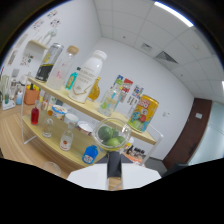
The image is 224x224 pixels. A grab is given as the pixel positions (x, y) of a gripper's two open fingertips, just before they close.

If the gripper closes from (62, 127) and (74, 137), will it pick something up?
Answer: Yes

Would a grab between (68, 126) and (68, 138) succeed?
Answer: Yes

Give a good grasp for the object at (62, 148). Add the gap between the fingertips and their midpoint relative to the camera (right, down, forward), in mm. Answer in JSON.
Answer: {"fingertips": [[62, 130], [75, 135]], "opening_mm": 44, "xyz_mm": [-129, 62, 234]}

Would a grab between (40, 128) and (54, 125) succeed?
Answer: Yes

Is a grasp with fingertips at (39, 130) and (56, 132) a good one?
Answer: No

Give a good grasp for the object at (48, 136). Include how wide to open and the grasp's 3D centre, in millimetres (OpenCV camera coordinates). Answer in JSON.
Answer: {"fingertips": [[38, 126], [56, 128]], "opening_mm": 69, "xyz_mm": [-217, 50, 232]}

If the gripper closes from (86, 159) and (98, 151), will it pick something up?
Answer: Yes

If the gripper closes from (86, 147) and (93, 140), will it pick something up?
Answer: No

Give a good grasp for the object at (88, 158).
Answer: [[82, 149], [99, 157]]

